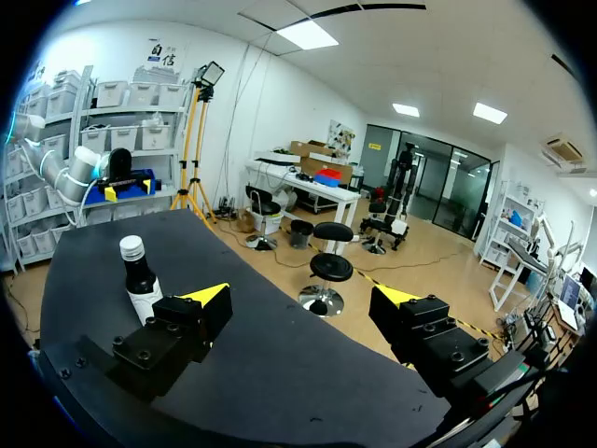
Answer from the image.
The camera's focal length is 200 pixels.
closest to cam between the surface at (x=225, y=174) and the bottle? Use a full sentence.
Of the two, the surface at (x=225, y=174) and the bottle, the one nearest the camera is the bottle.

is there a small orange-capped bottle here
No

What depth would a depth sensor at the camera report for the surface at (x=199, y=199), in feet? Use a full sentence.
The surface at (x=199, y=199) lies at roughly 7.4 feet from the camera.

